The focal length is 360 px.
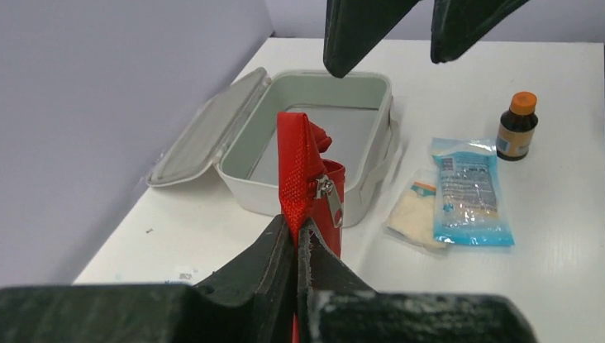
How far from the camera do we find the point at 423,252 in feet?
1.50

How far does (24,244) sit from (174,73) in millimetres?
386

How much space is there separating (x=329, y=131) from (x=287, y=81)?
0.12 m

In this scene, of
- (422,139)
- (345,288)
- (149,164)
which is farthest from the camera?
(149,164)

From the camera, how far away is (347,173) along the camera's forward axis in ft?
1.87

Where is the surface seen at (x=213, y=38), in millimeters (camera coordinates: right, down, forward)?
(-192, -288, 785)

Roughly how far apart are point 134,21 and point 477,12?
2.077ft

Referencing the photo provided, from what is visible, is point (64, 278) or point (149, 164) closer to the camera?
point (64, 278)

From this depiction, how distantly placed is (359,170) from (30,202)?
47.8cm

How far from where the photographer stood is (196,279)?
501 millimetres

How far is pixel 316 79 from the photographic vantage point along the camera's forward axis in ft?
2.10

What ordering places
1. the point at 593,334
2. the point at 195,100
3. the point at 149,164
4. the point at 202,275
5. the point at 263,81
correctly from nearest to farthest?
the point at 593,334, the point at 202,275, the point at 263,81, the point at 149,164, the point at 195,100

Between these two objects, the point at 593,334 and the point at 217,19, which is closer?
the point at 593,334

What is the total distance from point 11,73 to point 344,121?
49.1 centimetres

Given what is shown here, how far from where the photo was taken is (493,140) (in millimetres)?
541

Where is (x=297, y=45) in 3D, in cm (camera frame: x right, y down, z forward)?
(-1.0, -30.3, 86.9)

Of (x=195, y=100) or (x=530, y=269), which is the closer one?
(x=530, y=269)

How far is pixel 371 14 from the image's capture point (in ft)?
0.63

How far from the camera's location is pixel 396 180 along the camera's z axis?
0.54m

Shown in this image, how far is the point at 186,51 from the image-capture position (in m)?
0.72

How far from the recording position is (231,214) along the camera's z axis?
58.1cm

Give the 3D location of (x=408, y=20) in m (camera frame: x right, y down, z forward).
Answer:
(0.229, -0.326, 0.774)

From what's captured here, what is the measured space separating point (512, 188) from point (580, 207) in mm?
79
